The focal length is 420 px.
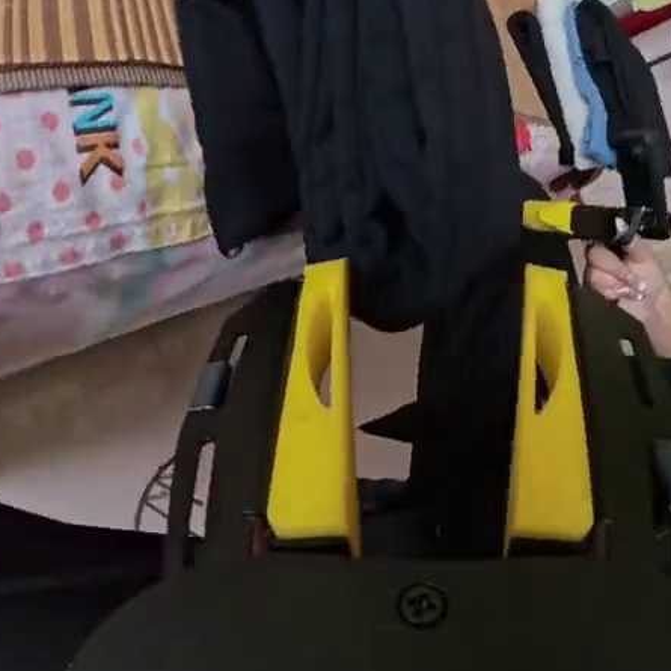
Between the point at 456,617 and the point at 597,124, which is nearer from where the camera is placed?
the point at 456,617

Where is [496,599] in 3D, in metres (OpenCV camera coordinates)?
(0.019, 0.036, 0.049)

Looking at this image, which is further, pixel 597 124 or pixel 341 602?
pixel 597 124

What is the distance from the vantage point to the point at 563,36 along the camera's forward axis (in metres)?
0.906

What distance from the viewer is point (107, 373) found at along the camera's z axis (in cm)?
120.4

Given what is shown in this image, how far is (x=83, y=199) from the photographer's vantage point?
30.5 cm

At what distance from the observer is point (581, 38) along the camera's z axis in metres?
0.865

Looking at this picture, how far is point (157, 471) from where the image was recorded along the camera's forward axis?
4.065 feet

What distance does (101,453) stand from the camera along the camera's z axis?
3.791 feet

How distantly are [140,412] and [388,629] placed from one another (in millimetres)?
1351

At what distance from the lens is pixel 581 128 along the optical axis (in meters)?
1.006

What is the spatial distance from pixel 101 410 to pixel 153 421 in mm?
158

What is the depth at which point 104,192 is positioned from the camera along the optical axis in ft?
1.035

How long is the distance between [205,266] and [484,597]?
46.3 centimetres

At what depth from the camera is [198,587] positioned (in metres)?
0.059

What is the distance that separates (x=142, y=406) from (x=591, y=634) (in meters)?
1.369

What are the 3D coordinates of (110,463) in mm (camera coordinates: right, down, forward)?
(-665, 377, 1164)

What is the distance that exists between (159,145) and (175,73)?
0.070 meters

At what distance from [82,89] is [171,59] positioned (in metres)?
0.090

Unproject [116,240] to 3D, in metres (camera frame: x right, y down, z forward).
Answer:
(-0.193, -0.075, 0.347)
